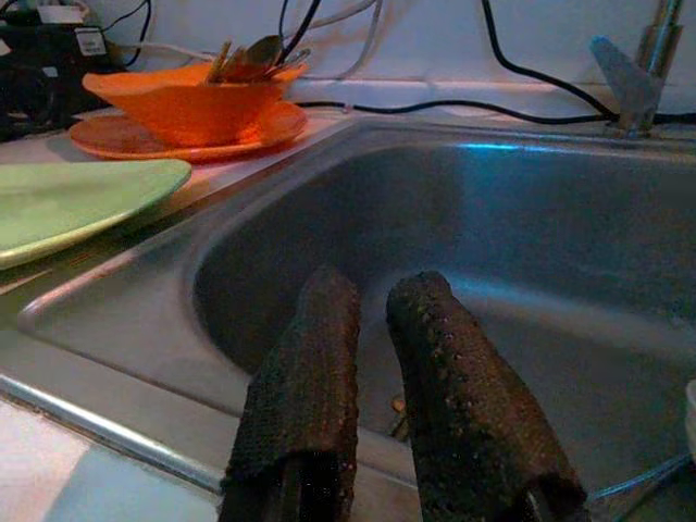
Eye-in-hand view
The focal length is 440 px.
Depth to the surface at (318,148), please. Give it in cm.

39.4 cm

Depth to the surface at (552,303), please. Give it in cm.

42.7 cm

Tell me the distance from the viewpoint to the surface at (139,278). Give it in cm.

19.6 cm

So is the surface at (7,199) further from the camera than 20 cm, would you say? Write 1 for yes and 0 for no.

1

